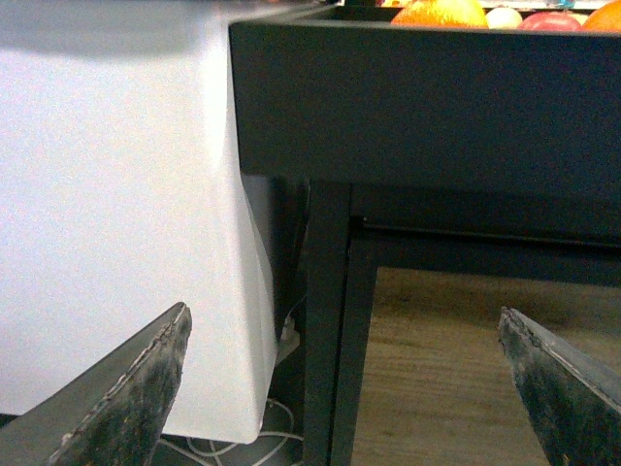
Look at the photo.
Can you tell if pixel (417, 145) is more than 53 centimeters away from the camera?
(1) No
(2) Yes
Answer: 1
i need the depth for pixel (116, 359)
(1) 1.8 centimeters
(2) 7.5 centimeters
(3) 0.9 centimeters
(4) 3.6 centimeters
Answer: 2
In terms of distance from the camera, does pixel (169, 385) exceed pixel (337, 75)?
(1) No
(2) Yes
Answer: 1
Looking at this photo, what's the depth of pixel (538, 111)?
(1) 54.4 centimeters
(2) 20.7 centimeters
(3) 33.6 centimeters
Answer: 2
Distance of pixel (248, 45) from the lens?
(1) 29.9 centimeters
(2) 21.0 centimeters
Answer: 2
